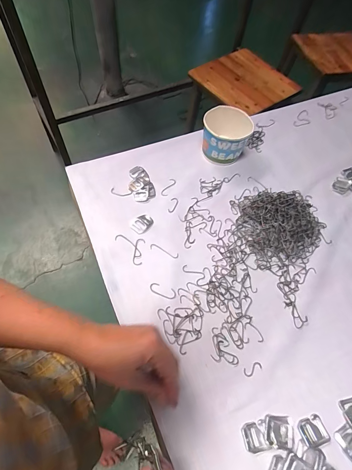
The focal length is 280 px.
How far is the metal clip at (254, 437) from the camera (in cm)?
35.1
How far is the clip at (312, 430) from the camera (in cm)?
36.0
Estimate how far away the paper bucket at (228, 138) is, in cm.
55.4
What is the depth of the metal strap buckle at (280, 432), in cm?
35.5
